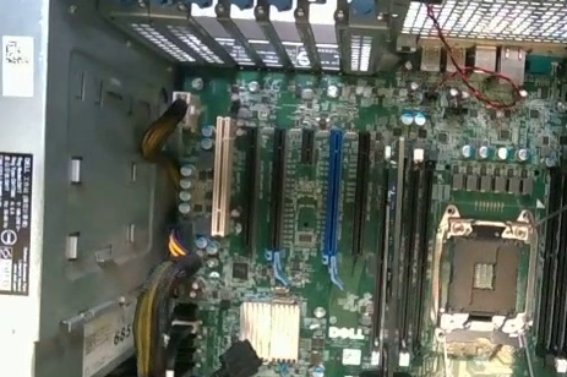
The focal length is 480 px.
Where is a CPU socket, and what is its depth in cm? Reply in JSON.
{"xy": [484, 272], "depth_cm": 36.3}
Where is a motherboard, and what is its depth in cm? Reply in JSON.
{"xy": [326, 347], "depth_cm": 36.8}
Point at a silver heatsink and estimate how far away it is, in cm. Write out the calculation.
Location: (272, 331)
Edge pixels: (240, 329), (299, 329)
Size in the image = 299 - 240 = 59 px
Actual size ≈ 4.3 cm
Distance = focal length * actual size / size in the image = 480 * 4.3 / 59 = 35.0 cm
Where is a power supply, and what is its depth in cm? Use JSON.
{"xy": [6, 213], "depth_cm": 21.4}
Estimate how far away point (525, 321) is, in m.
0.364
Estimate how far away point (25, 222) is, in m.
0.215
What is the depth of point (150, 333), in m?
0.284
